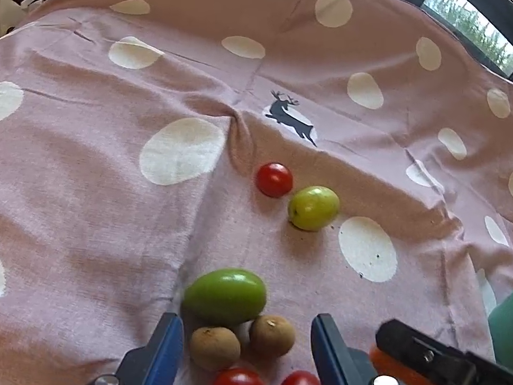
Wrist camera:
The span of the small yellow-green fruit from edge to edge is 4.2 centimeters.
The span of the lone tomato from edge to edge is 3.1 centimeters.
Checking the green mango against the small yellow-green fruit, the farther from the camera turns out to be the small yellow-green fruit.
